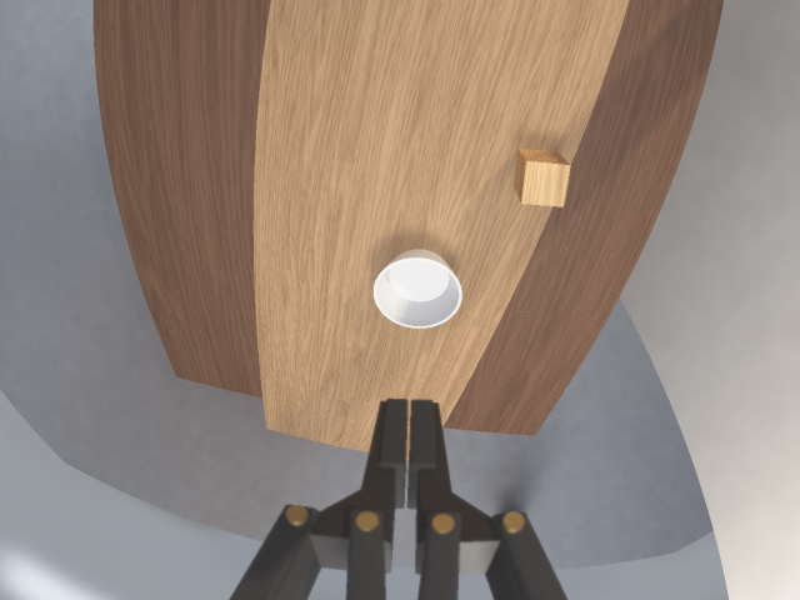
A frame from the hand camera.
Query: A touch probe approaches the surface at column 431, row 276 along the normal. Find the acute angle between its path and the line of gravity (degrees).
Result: 0
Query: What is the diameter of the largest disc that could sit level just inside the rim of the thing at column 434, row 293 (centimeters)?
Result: 7
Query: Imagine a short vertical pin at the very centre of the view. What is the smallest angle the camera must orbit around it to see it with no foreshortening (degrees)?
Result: 51
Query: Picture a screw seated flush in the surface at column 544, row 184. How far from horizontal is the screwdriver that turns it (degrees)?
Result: 90
